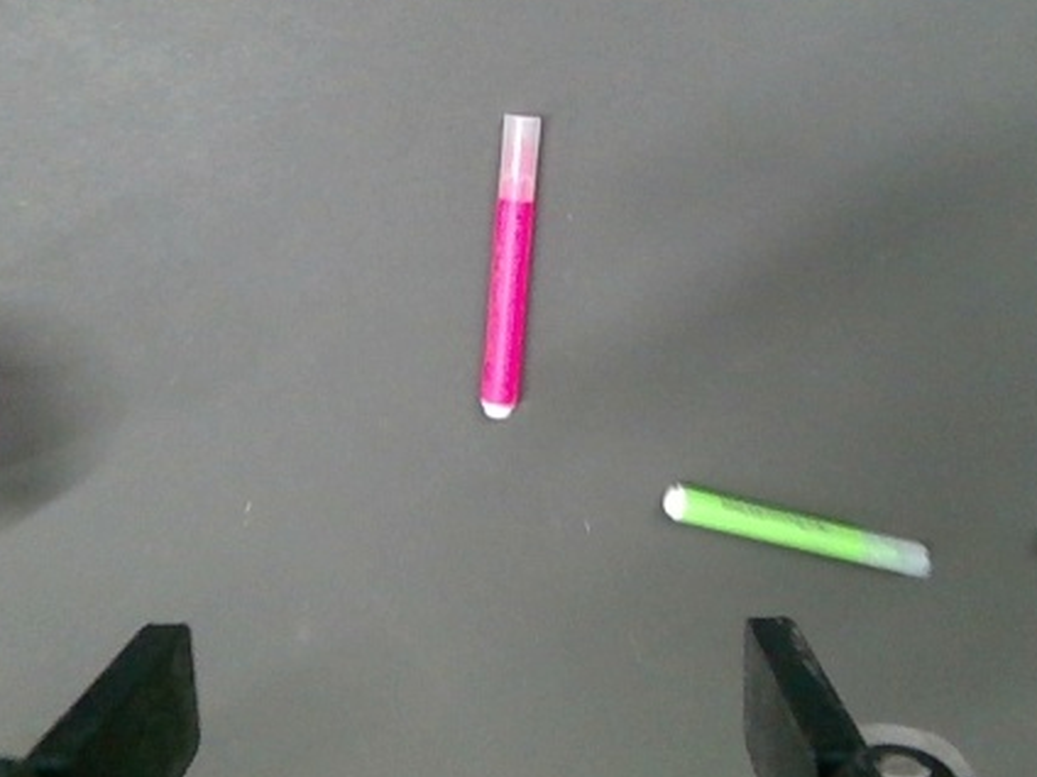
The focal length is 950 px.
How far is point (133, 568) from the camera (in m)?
0.445
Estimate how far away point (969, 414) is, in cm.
45.3
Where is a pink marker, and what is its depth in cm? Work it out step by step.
Location: (514, 299)
Opposite edges: (498, 419), (524, 114)
Size in pixels = √((524 - 498)² + (419 - 114)²) = 306 px
Actual size ≈ 13.5 cm
Depth = focal length · actual size / size in pixels = 950 · 13.5 / 306 = 41.9 cm
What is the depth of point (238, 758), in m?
0.475
